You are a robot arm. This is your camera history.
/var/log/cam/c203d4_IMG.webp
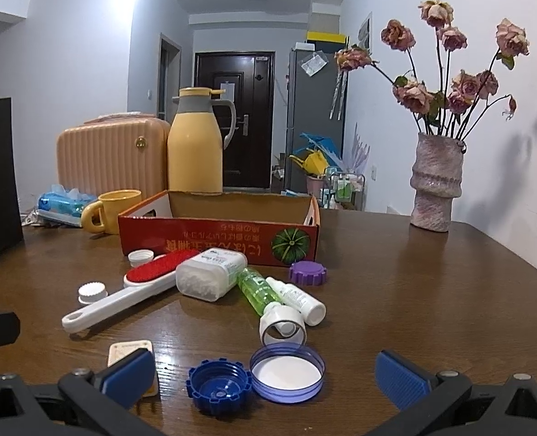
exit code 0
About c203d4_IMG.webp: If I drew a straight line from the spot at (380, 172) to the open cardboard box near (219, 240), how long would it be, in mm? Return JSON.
{"answer_mm": 1694}
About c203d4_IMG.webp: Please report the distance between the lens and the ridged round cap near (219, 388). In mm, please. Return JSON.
{"answer_mm": 259}
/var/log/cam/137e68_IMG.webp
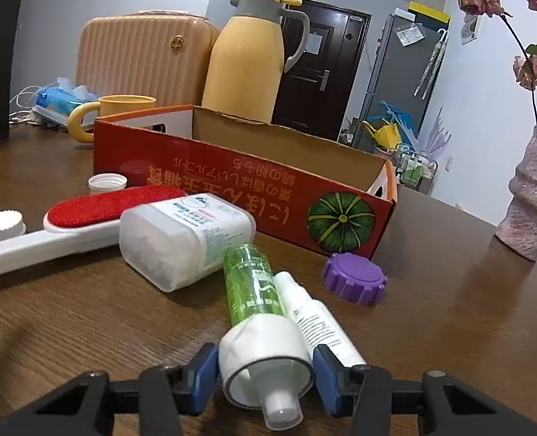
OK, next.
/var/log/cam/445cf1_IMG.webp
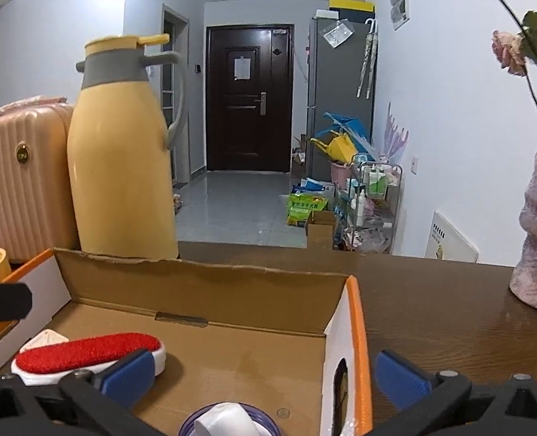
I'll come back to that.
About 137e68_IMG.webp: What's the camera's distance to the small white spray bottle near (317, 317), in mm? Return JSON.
{"answer_mm": 185}
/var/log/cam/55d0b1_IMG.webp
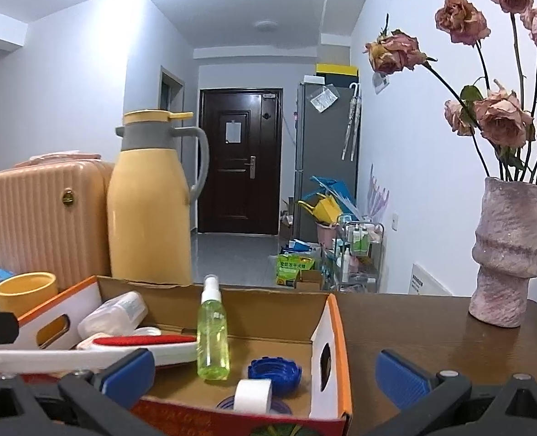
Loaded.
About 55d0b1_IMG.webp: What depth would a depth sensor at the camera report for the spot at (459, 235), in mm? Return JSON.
{"answer_mm": 1066}
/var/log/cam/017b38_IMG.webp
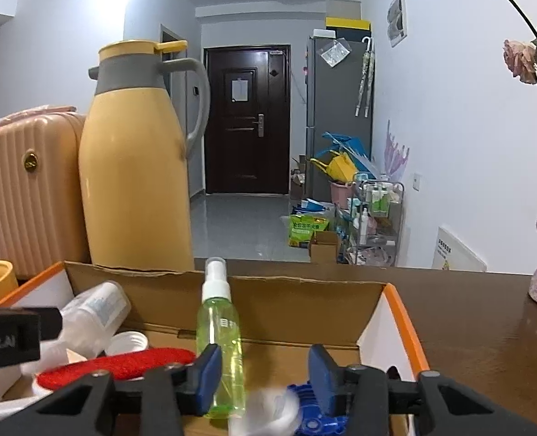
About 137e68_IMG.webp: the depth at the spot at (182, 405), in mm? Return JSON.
{"answer_mm": 85}
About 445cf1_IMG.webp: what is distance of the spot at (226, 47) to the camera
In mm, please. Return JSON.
{"answer_mm": 4240}
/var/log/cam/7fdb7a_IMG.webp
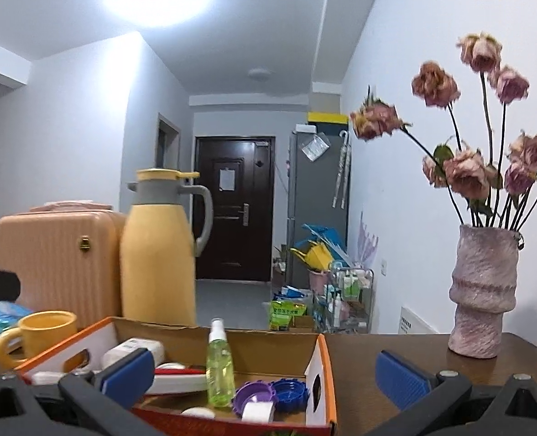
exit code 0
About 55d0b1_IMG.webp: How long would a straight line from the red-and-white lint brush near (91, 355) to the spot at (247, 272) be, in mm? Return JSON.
{"answer_mm": 3067}
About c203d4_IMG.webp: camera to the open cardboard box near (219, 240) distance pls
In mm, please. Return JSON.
{"answer_mm": 519}
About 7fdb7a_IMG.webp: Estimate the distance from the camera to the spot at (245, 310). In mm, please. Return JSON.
{"answer_mm": 3478}
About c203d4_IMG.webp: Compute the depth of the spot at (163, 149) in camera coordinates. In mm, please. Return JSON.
{"answer_mm": 805}
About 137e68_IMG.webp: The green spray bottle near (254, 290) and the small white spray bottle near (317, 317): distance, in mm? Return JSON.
{"answer_mm": 40}
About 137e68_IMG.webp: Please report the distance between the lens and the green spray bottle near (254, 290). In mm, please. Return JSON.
{"answer_mm": 190}
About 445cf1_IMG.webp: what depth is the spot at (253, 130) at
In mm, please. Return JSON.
{"answer_mm": 4531}
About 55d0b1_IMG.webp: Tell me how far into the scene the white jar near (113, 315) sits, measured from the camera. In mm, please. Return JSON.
{"answer_mm": 358}
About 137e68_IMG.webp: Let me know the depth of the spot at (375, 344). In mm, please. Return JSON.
{"answer_mm": 215}
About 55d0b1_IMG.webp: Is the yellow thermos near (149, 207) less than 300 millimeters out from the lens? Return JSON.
{"answer": false}
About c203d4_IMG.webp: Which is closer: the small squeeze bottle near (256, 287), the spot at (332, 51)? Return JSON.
{"answer": "small squeeze bottle near (256, 287)"}
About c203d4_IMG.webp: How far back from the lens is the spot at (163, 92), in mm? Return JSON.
{"answer_mm": 4006}
